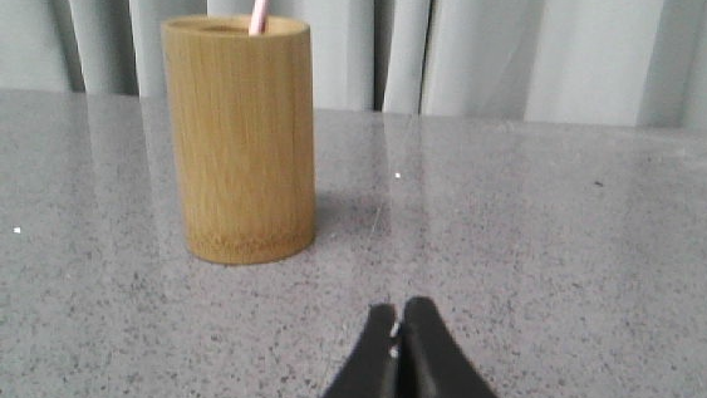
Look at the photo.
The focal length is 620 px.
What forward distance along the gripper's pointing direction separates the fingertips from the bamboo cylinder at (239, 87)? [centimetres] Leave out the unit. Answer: 20.9
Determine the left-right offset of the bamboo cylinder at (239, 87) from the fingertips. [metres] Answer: 0.084 to the left
